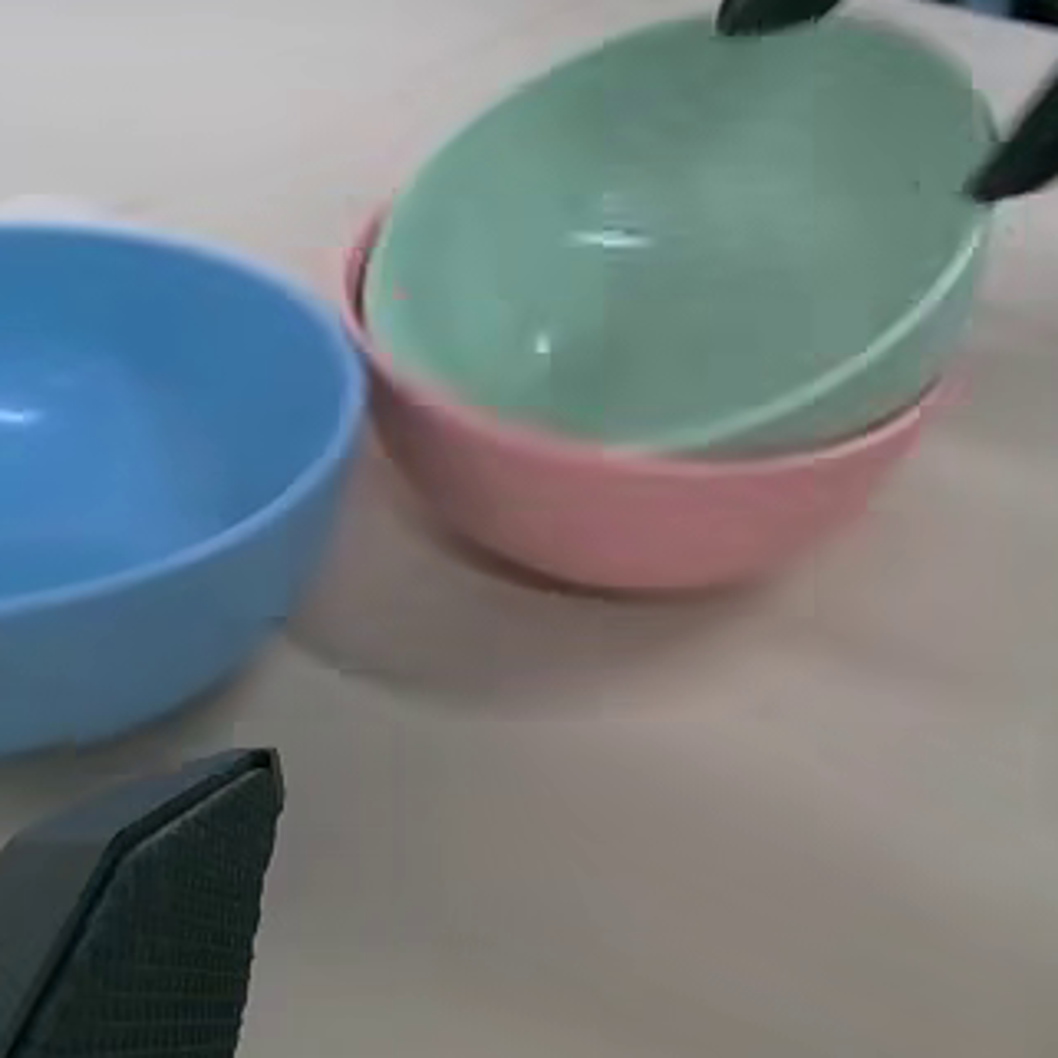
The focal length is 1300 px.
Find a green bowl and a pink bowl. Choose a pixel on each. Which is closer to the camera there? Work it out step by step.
Green bowl: pixel (703, 242), depth ≈ 31.3 cm
Pink bowl: pixel (578, 512), depth ≈ 24.6 cm
Depths: 24.6 < 31.3
Closer: pink bowl
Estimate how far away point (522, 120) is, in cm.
30.3
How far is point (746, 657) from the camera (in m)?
0.270
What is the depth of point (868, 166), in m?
0.288
